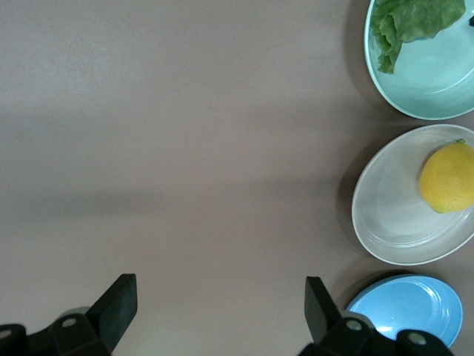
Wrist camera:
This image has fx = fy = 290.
Please say if the plate located at (397, 226) is on the left or right of the tool.
a: right b: left
a
Please say if the lemon is on the left or right of the tool.
a: right b: left
a
Please say if the lettuce is on the left or right of the tool.
a: right b: left
a
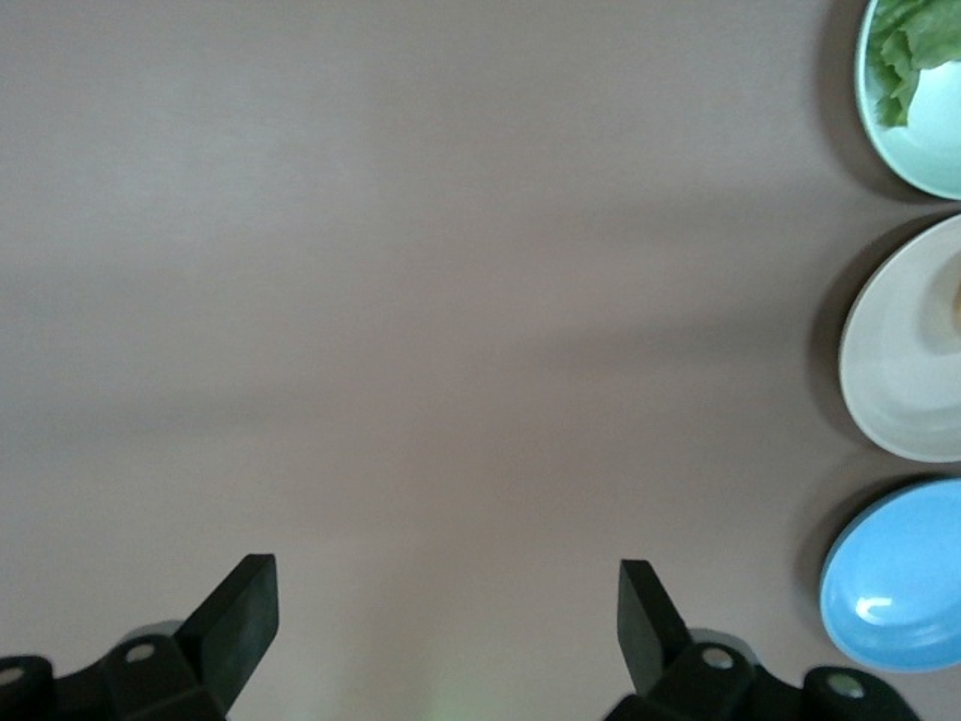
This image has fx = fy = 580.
Please say if the lettuce is on the left or right of the tool.
a: left b: right
b
Please say if the plate located at (903, 329) is on the left or right of the tool.
a: right b: left
a
